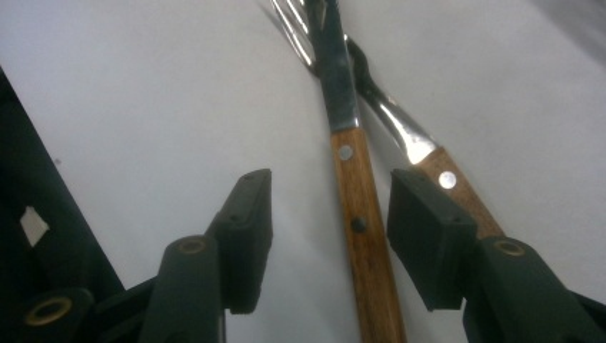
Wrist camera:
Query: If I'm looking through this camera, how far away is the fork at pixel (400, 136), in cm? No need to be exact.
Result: 12 cm.
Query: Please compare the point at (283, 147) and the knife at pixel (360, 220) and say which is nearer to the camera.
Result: That would be the knife at pixel (360, 220).
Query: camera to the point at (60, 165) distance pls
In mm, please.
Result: 146 mm.
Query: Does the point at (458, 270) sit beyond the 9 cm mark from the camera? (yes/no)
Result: no
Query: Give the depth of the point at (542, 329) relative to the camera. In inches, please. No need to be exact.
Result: The camera is 2 in from the point at (542, 329).
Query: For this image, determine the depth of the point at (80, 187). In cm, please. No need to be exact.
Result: Looks like 14 cm.
